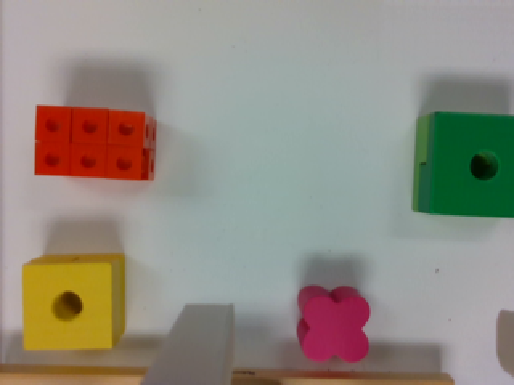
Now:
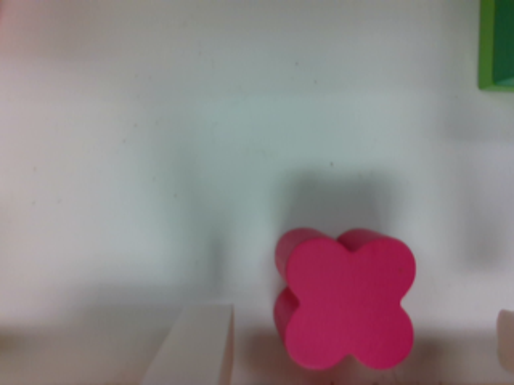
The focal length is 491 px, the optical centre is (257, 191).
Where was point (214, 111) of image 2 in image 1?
[265, 221]
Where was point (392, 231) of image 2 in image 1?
[363, 287]
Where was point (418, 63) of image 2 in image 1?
[378, 195]
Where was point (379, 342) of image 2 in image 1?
[350, 349]
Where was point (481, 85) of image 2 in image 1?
[413, 209]
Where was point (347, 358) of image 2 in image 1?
[337, 356]
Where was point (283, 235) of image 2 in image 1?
[302, 288]
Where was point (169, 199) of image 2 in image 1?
[241, 268]
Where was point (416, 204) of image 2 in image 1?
[377, 272]
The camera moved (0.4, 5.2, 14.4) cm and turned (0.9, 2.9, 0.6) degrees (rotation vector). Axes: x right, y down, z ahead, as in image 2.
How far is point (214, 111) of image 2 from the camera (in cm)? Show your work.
Match in image 1: (265, 221)
Lens distortion: small
With the camera's turn undone = (265, 221) rotated by (-0.9, -2.9, -0.6) degrees = (240, 229)
Disparity in y = 229 - 111 = 118 px
Pixels from centre = 229 - 191 = 38 px
Depth = (focal length × move down - pixels from centre × move ahead) / disparity = (491 × 5.2 - 38 × 14.4) / 118 = (2553.2 - 547.2) / 118 = 2006 / 118 = 17.0 cm
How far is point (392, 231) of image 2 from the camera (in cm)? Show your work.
Match in image 1: (363, 287)
Lens distortion: small
With the camera's turn undone = (363, 287) rotated by (-0.9, -2.9, -0.6) degrees = (339, 293)
Disparity in y = 293 - 231 = 62 px
Pixels from centre = 293 - 191 = 102 px
Depth = (focal length × move down - pixels from centre × move ahead) / disparity = (491 × 5.2 - 102 × 14.4) / 62 = (2553.2 - 1468.8) / 62 = 1084.4 / 62 = 17.5 cm
